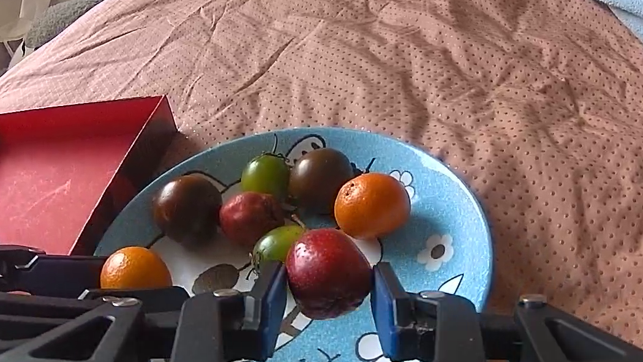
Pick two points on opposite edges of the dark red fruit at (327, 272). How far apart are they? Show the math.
Physical size ≈ 2.8 cm
Edges: (307, 231), (347, 312)
Apparent size = √((347 - 307)² + (312 - 231)²) = 90 px
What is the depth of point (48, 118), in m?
0.350
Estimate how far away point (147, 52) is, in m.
0.463
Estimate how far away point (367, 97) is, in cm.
32.3
